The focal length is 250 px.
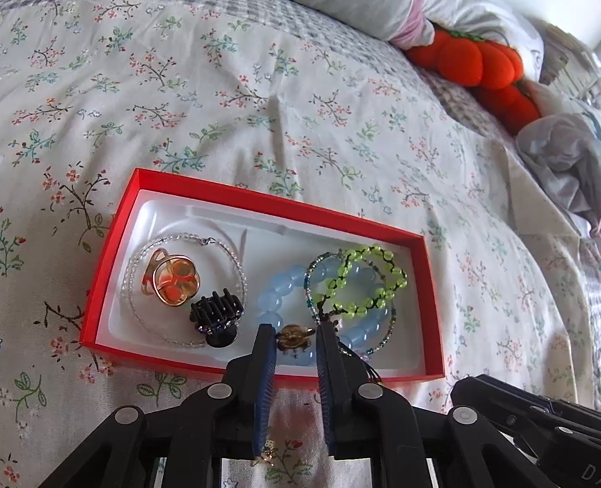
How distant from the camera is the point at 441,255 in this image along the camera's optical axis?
10.97 inches

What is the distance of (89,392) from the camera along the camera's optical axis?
0.119 metres

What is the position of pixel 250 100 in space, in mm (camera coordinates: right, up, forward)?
(-56, 161, 311)

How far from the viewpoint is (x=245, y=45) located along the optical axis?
311 millimetres

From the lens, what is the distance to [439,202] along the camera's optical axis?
333 millimetres

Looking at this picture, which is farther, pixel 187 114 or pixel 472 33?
pixel 472 33

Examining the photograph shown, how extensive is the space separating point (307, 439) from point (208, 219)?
0.142 metres

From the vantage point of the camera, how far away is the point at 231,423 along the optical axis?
0.070m

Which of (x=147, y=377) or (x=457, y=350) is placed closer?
(x=147, y=377)

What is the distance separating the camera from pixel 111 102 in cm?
22.6

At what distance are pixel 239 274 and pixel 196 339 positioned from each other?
4.2cm

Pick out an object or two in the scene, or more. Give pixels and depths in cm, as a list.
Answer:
- small brown charm (295, 335): 12.9 cm
- shallow red cardboard box (107, 259): 11.7 cm

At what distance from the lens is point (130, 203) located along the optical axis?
0.449 ft

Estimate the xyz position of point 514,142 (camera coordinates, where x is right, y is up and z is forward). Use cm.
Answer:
(53.3, 25.4, 58.5)

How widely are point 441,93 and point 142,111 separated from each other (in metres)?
0.641

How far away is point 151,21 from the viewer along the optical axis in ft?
0.874

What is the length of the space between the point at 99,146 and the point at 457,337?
1.129 feet

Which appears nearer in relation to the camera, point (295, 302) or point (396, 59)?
point (295, 302)
